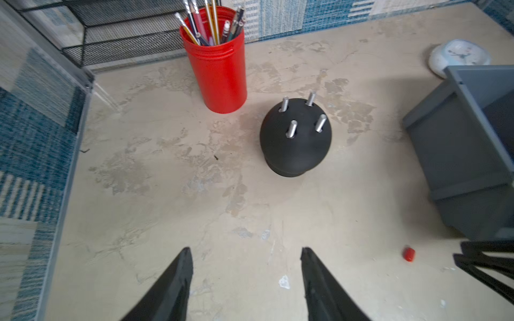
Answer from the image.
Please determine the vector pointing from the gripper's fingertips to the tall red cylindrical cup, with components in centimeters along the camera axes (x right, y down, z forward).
(-5.2, -19.6, 20.1)
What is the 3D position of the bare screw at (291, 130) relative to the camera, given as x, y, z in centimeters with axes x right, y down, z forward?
(5.8, -3.2, 24.2)
